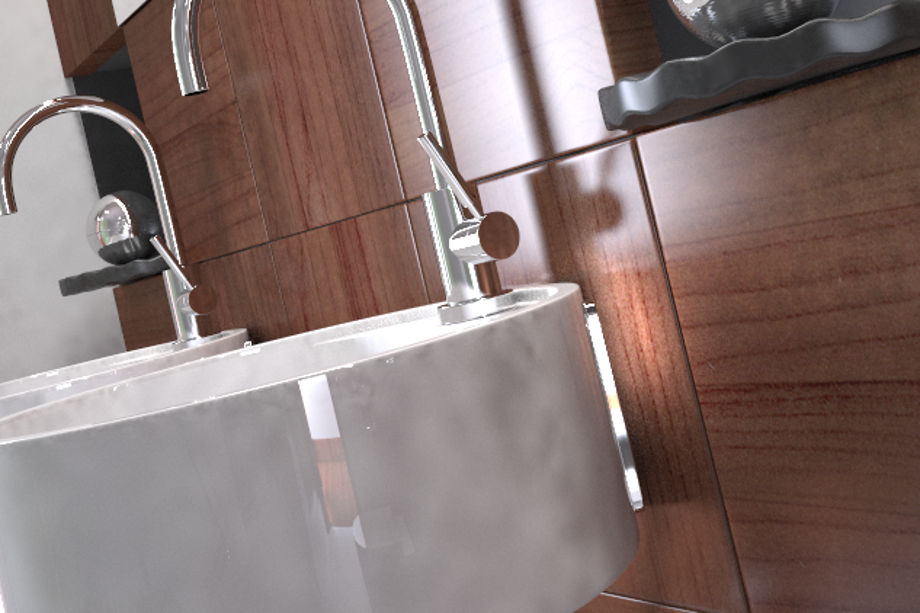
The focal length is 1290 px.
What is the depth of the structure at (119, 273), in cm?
176.6
